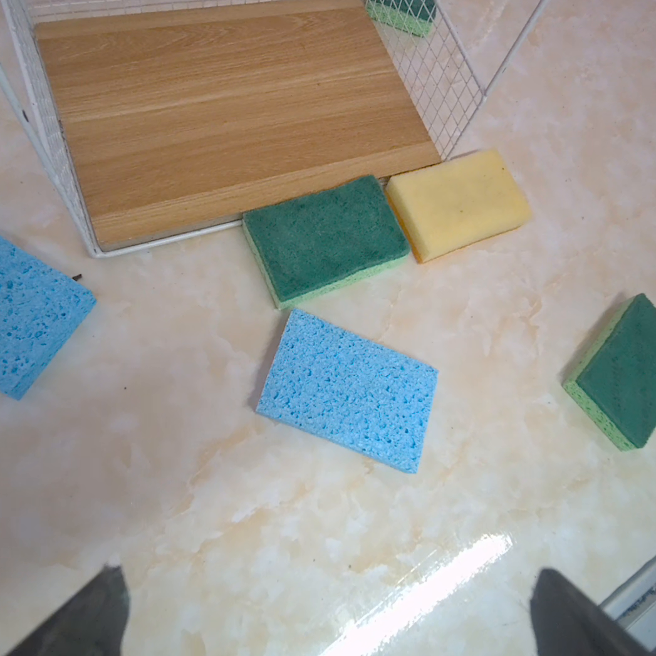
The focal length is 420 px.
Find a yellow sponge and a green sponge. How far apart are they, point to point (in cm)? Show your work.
Yellow sponge: pixel (460, 202), depth ~ 35.7 cm
Green sponge: pixel (623, 382), depth ~ 34.2 cm
Offset in the image plane ~ 19.1 cm
Depth offset = 35.7 - 34.2 = 1.5 cm
Total distance = sqrt(offset in the image plane**2 + depth offset**2) = sqrt(19.1**2 + 1.5**2) = 19.2 cm
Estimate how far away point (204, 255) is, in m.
0.32
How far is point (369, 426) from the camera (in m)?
0.29
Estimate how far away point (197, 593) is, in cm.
25.4
